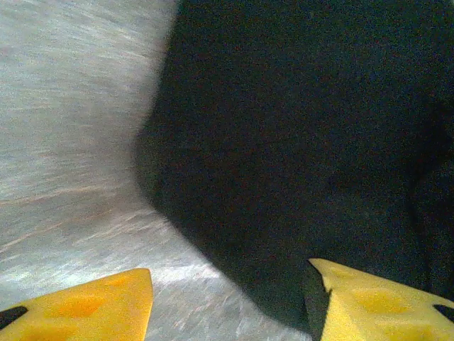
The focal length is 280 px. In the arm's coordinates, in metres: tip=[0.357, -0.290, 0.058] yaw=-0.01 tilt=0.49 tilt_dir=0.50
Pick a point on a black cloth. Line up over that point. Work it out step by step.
Black cloth: at (295, 140)
Going straight down, the gripper lands at: (191, 229)
Gap right in the picture: about 0.055 m
Gap up in the picture: about 0.038 m
Picture right, in the arm's axes = (cos(yaw), sin(yaw)) = (cos(-0.01), sin(-0.01)) = (1.000, -0.010)
Picture up, in the arm's axes = (-sin(yaw), cos(yaw)) = (0.010, 1.000)
Move = gap right * picture right + gap up * picture up = 0.055 * (1.000, -0.010) + 0.038 * (0.010, 1.000) = (0.055, 0.037) m
Target = tip + move = (0.357, -0.290) + (0.055, 0.037) = (0.412, -0.253) m
Distance to move = sqrt(0.055^2 + 0.037^2) = 0.066 m
Lined up before moving (within 0.02 m)? 0.066 >= 0.02, so no
